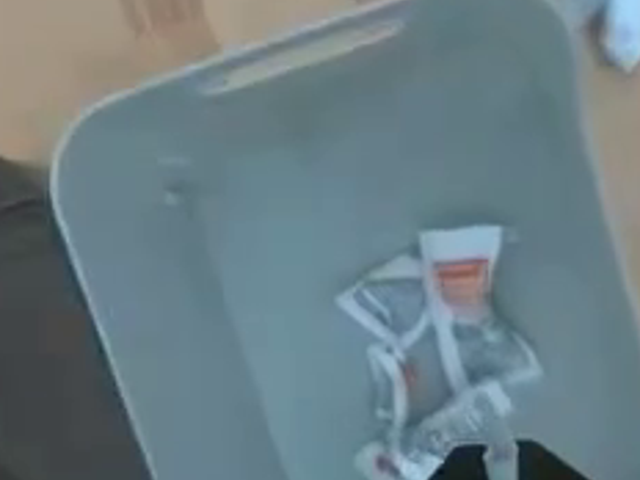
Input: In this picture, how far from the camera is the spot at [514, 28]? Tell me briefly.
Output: The distance between the lens and the spot at [514, 28] is 0.25 m.
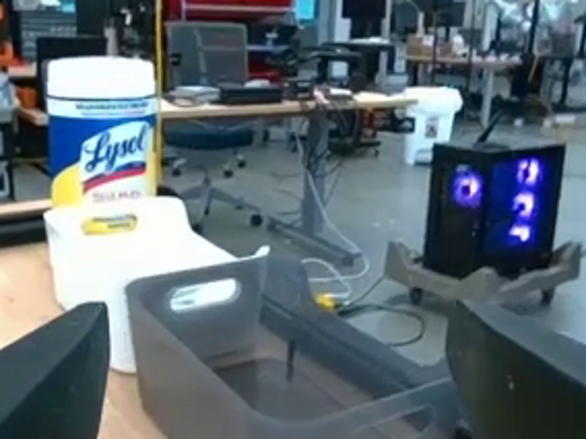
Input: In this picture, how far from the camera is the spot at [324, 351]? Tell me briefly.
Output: The distance between the lens and the spot at [324, 351] is 0.47 m.
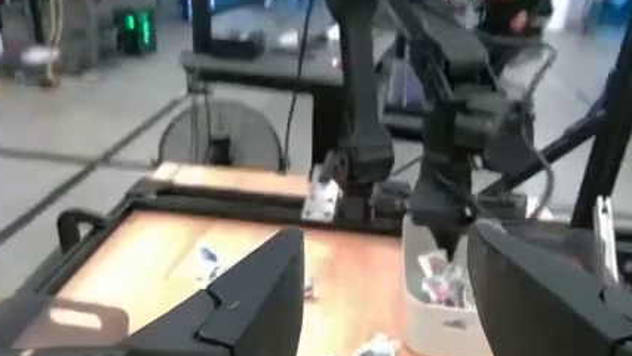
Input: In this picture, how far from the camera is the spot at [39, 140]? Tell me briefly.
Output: The distance between the lens and the spot at [39, 140] is 3.14 m.
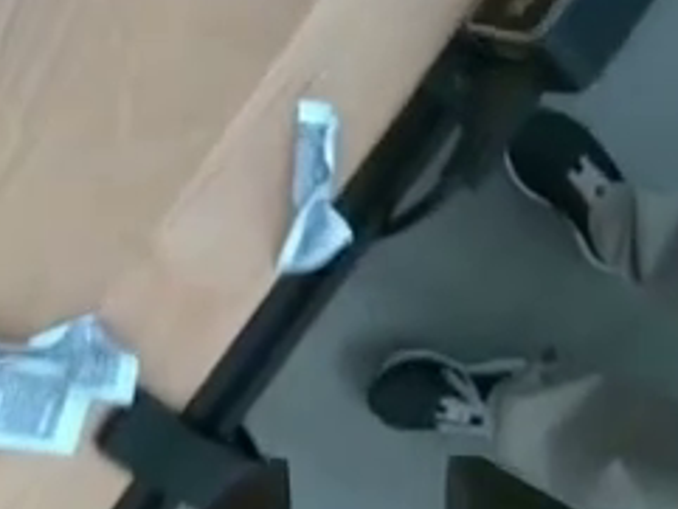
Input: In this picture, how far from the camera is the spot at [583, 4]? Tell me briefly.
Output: The distance between the lens and the spot at [583, 4] is 0.28 m.
